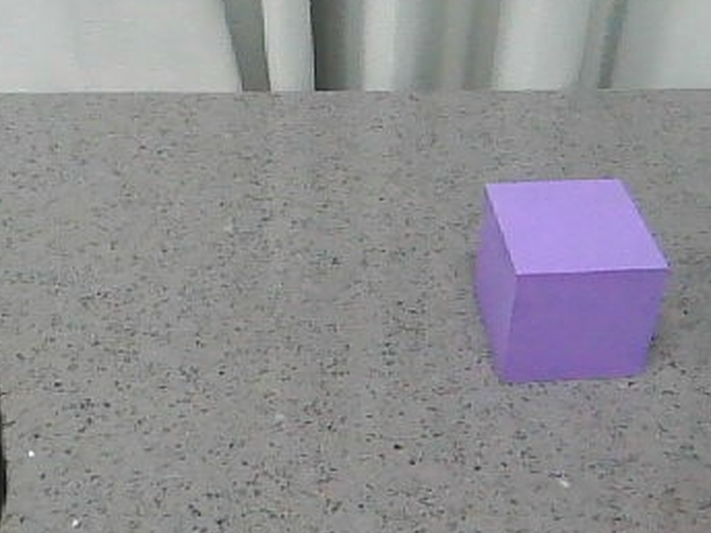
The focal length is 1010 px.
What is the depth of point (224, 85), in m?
0.617
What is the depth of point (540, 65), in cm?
62.5
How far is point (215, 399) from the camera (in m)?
0.411
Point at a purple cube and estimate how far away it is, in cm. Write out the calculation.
Pixel: (569, 259)
Endpoints: (568, 180), (576, 376)
Apparent size = sqrt((576 - 568)**2 + (376 - 180)**2) = 196 px
Real size ~ 8.2 cm
Depth = focal length * real size / apparent size = 1010 * 8.2 / 196 = 42.3 cm
